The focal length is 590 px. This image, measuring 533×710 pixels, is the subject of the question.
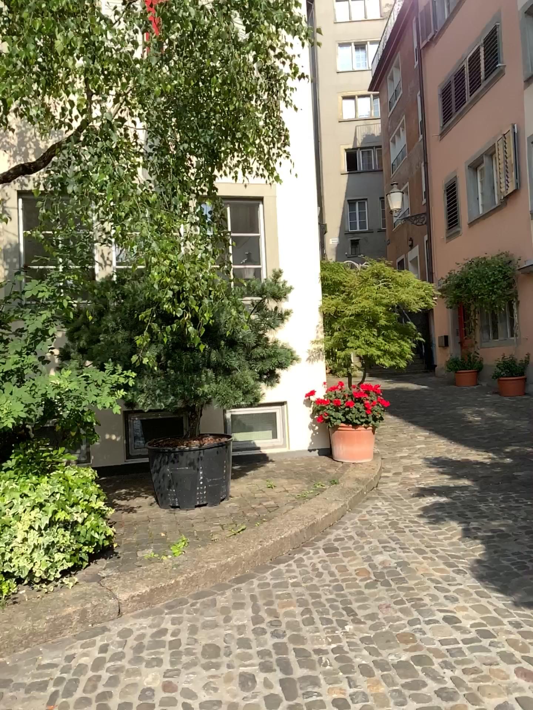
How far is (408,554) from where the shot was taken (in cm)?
383

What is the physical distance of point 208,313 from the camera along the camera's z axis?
383 centimetres

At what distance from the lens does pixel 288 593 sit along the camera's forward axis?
3344mm

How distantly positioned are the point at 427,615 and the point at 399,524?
150 centimetres

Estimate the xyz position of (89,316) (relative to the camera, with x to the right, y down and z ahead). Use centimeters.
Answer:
(-133, -27, 443)

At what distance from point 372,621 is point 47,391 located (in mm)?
2299

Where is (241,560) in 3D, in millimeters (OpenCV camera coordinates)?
(-166, 1319, 3770)

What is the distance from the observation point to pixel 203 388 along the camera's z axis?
4.55 m

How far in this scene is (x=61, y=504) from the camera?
347 cm

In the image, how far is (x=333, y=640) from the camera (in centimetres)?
278

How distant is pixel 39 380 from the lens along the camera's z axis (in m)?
3.69

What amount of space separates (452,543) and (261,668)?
1939mm

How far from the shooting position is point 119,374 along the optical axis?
4.18 meters

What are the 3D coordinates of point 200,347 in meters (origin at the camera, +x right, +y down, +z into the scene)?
(-0.52, -0.05, 4.53)

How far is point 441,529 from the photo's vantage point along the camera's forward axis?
14.1 feet
